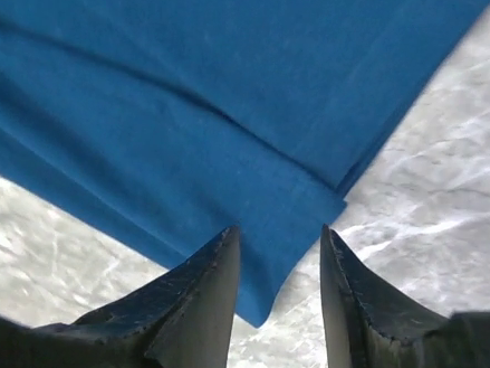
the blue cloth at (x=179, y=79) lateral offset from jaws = 4.8 centimetres to the left
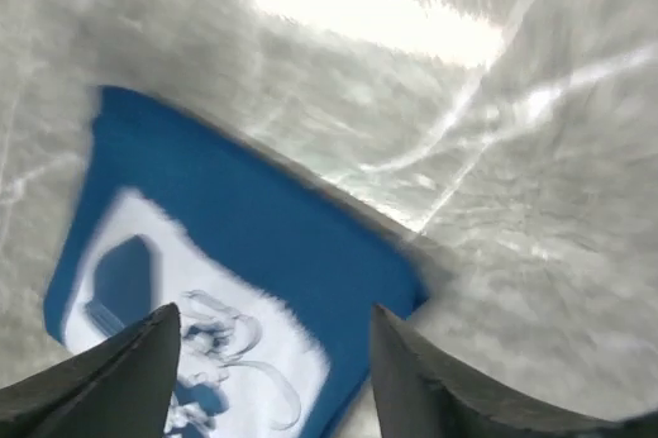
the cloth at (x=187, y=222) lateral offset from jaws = 5.6 centimetres to the left
